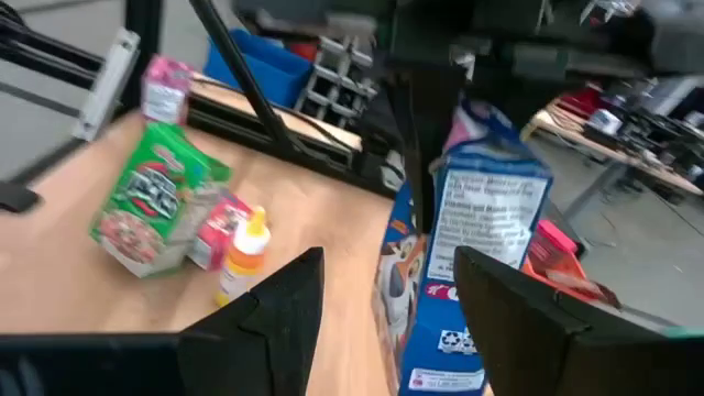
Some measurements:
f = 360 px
Prompt: In the camera view, is neither 'the gripper is right of the bottle at 243,263' nor 'the bottle at 243,263 is left of the gripper' false?
Response: yes

Prompt: Sliding the bottle at 243,263 straight sideways out of the frame, which way is the shorter trip, left or right?
Response: left

